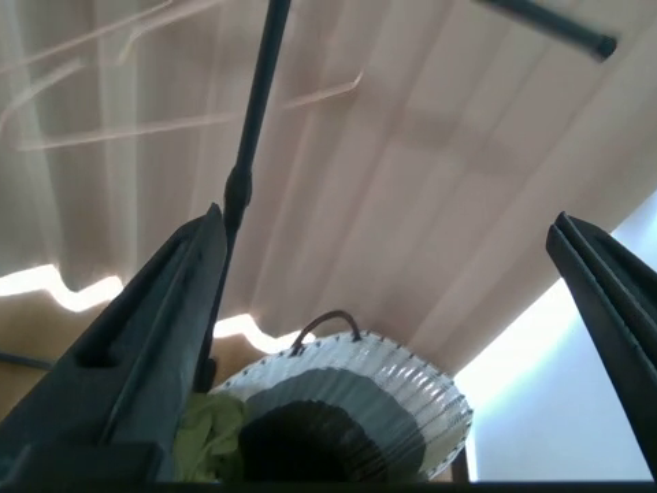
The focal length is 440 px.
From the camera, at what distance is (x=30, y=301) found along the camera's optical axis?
44.44 inches

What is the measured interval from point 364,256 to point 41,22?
75.7 cm

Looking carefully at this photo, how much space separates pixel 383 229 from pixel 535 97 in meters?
0.421

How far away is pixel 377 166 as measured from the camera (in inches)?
35.79

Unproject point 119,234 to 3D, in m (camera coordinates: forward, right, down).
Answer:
(1.075, -0.484, -0.027)

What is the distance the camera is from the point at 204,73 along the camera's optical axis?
77.4 cm

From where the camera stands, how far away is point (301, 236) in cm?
105.3

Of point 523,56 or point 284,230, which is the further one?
point 284,230

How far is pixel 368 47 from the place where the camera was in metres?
0.731

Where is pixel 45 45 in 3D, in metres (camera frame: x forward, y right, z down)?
(0.750, -0.455, -0.324)

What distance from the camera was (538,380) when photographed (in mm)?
979

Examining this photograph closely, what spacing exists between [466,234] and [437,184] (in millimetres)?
167

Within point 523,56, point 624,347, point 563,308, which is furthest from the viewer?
point 563,308

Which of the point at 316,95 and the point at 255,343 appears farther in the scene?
the point at 255,343

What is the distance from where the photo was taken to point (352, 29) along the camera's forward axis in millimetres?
709

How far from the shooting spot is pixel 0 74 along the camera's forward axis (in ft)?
2.587

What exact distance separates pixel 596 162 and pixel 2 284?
137.9 cm

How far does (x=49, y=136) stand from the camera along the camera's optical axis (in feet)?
2.887

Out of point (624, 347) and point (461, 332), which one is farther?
point (461, 332)

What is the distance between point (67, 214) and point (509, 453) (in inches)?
45.28

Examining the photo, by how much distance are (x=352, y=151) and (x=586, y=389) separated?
66.2 centimetres

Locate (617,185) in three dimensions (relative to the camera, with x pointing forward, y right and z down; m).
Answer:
(0.858, 0.583, -0.123)

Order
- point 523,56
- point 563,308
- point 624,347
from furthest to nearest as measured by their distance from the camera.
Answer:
point 563,308
point 523,56
point 624,347
